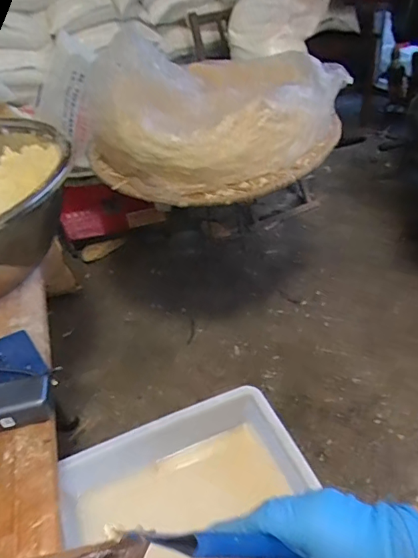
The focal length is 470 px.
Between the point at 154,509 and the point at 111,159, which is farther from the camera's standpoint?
the point at 111,159

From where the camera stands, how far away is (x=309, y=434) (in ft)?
3.78

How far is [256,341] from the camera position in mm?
1412

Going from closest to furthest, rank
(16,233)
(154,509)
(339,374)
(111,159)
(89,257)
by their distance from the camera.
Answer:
(154,509)
(16,233)
(111,159)
(339,374)
(89,257)

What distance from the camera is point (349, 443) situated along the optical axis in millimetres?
1131

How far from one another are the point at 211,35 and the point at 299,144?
1.17 meters

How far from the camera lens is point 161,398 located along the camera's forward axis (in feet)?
4.34

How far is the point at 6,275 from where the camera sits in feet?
2.73

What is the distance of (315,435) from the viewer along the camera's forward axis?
1151 mm

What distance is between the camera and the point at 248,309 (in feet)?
5.04

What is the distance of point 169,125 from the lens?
101.4 cm

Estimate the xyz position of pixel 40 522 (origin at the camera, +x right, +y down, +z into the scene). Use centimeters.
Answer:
(-18.4, 26.6, 50.8)

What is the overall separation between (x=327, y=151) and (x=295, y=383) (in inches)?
24.21

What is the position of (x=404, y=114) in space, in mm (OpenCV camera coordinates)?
(1099, -925, 2625)

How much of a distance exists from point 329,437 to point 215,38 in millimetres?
1641

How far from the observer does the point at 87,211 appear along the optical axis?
5.978 feet

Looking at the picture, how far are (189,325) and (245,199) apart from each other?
2.043 ft

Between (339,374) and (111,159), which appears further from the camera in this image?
(339,374)

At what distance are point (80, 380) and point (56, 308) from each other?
35.9cm

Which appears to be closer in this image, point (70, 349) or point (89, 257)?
point (70, 349)

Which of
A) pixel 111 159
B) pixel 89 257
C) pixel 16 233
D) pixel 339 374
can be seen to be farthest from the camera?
pixel 89 257

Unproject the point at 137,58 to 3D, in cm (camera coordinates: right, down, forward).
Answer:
(-16.8, -51.7, 109.2)

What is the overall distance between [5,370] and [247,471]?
0.42 meters
